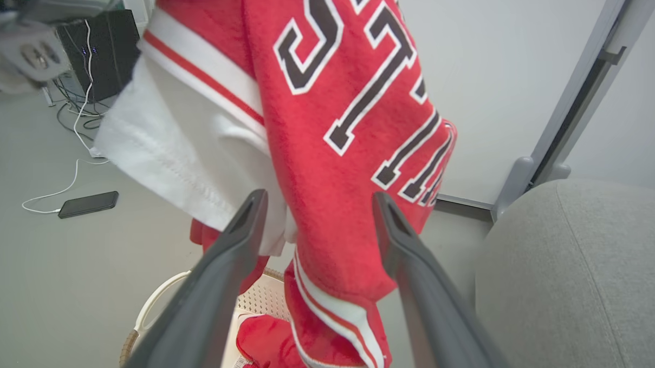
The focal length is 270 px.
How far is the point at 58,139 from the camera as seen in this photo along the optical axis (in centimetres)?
113.6

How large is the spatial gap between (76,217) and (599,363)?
1134 millimetres

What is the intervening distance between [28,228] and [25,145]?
70.0cm

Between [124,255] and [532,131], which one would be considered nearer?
[532,131]

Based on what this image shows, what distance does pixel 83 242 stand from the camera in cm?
68.3

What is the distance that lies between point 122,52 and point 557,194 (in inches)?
82.86

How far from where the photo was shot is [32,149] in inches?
42.34

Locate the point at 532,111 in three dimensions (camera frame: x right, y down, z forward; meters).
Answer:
(0.448, -0.160, 0.573)

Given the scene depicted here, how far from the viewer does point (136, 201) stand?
0.82m

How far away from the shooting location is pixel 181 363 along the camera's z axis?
5.0 cm

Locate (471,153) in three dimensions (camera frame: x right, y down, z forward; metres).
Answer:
(0.363, -0.076, 0.671)

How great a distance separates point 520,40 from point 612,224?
39.5 cm

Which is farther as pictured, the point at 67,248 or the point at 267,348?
the point at 67,248

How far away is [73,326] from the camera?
0.51 meters

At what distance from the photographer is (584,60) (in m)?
0.49

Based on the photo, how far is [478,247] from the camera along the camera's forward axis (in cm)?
71.4

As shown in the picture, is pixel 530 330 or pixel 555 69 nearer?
pixel 530 330

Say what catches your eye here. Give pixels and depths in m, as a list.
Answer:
- dark phone [88, 204]: 0.793 m
